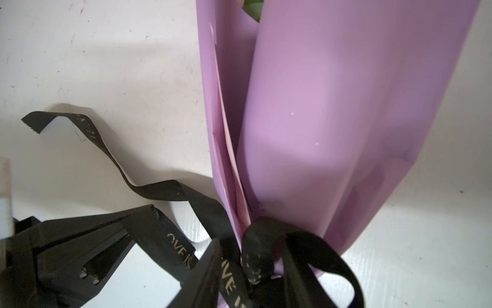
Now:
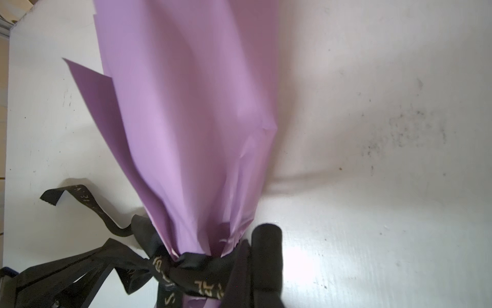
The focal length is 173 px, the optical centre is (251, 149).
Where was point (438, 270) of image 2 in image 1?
out of view
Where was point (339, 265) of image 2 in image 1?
[429, 286]
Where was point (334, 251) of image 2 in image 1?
[426, 271]
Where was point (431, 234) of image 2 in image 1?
out of view
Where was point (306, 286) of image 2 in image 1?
[383, 298]
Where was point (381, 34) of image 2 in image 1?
out of view
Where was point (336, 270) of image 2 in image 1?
[423, 290]
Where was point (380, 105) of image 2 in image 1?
out of view
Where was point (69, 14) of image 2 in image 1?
out of view
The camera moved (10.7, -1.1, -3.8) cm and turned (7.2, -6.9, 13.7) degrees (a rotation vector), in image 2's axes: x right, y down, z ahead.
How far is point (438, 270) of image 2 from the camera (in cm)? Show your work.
Match in image 1: out of view, so can't triangulate
Depth by eye ≈ 12.4 cm
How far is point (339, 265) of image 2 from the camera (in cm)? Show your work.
Match in image 1: (429, 286)
Lens distortion: small, but non-square pixels can throw off triangulation
Depth by eye ≈ 14.7 cm
